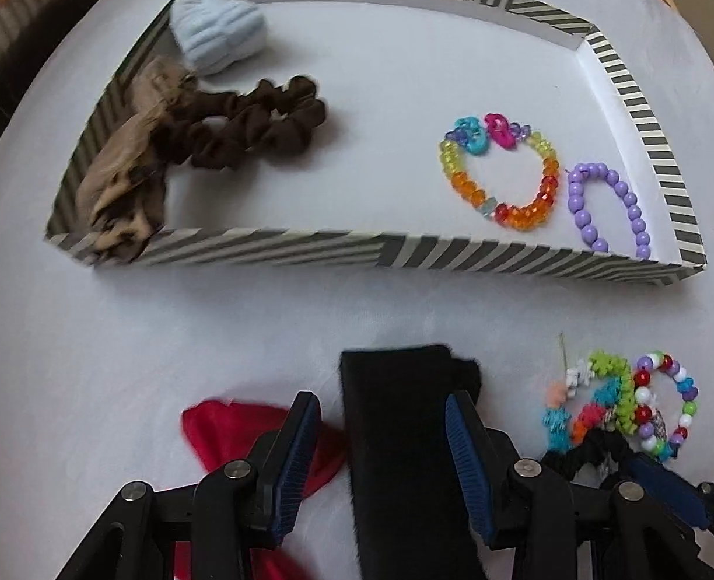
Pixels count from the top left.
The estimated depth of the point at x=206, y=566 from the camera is 0.05 m.
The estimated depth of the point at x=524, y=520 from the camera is 0.06 m.
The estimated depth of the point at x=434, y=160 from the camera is 0.17 m.
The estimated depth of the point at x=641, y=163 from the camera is 0.17 m.
